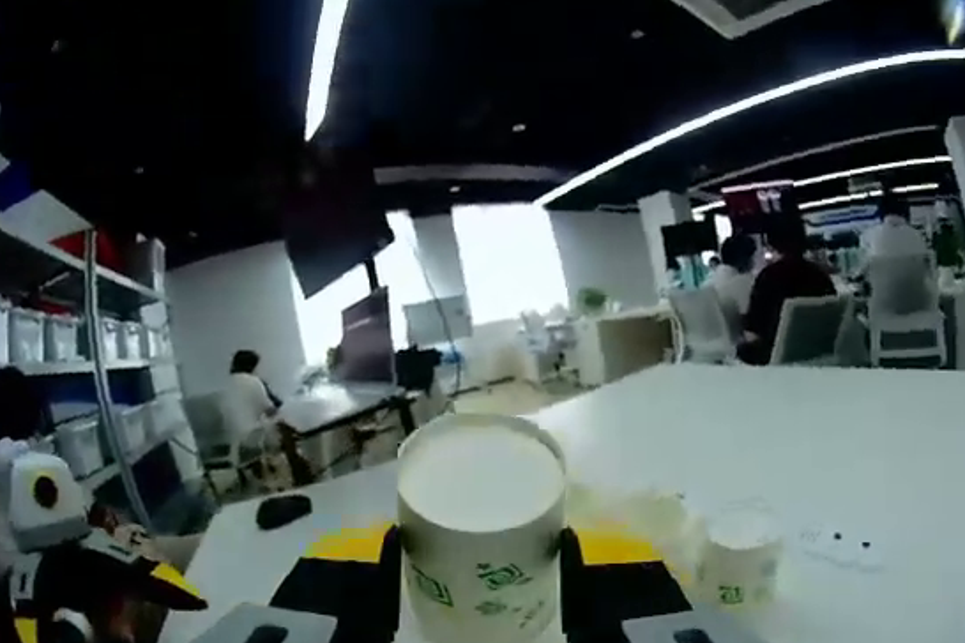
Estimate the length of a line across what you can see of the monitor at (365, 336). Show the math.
Physical span ≈ 22.4 cm
Endpoints: (365, 297), (365, 382)
Span in the image = 382 - 297 = 85 px
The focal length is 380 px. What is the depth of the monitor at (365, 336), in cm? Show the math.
Distance = focal length * physical span / span in the image = 380 * 22.4 / 85 = 100.1 cm
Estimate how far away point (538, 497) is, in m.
0.098
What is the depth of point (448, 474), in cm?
10.7
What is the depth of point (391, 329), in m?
0.825
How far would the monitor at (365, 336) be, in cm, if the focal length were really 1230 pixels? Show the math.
Distance = focal length * physical span / span in the image = 1230 * 22.4 / 85 = 324.1 cm
